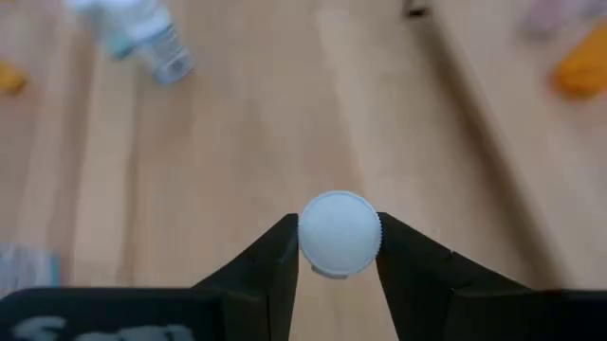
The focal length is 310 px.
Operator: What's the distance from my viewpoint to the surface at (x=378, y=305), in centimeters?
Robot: Roughly 22.1 centimeters from the viewpoint.
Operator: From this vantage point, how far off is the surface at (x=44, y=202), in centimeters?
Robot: Roughly 25.0 centimeters.
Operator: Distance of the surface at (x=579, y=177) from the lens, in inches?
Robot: It's roughly 8.4 inches from the lens.
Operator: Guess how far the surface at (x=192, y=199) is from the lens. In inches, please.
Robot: Approximately 9.9 inches.
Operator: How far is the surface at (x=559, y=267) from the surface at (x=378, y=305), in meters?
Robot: I get 0.118 meters.
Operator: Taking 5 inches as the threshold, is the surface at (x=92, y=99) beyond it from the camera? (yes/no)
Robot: Yes.
